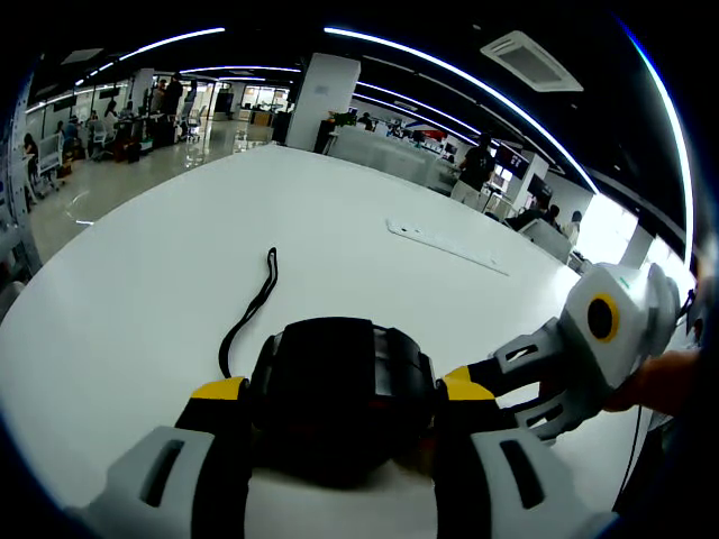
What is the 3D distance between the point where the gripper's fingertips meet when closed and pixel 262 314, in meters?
0.107

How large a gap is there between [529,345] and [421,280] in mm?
183

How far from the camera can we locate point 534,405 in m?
0.100

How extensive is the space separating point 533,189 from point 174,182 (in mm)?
4458

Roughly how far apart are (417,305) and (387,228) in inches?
7.65

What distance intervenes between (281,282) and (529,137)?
6573 mm

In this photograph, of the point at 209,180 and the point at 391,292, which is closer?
the point at 391,292

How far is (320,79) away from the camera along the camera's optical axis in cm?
380.0

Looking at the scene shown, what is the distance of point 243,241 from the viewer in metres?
0.256

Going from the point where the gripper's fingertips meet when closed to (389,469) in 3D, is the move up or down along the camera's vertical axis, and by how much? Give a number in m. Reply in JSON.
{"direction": "down", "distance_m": 0.065}

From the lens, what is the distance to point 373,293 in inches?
9.97

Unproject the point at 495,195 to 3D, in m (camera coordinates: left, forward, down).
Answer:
(-2.426, 3.328, -1.295)

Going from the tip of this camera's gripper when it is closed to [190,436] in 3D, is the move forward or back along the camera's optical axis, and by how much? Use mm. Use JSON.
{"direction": "back", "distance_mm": 67}

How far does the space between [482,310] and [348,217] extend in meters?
0.262

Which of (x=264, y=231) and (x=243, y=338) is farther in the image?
(x=264, y=231)

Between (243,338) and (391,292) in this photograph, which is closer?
(243,338)

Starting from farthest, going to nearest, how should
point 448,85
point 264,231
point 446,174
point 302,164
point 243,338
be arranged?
point 448,85
point 446,174
point 302,164
point 264,231
point 243,338

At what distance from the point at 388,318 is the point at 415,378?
0.149 metres

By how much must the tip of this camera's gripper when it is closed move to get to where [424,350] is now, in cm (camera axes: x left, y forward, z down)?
(-6.3, 9.0, 1.4)

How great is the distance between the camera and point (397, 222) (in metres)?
0.452

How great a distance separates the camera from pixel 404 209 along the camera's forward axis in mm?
554

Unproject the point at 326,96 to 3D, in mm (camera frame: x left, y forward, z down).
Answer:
(544, 4009, -3751)

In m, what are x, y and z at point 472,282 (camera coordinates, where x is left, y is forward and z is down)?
(-0.196, 0.352, 0.016)

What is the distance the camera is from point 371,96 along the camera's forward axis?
15.487 ft

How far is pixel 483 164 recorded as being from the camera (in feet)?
7.529

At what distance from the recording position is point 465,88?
3360 mm

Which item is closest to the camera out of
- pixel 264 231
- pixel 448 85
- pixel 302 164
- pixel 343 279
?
pixel 343 279
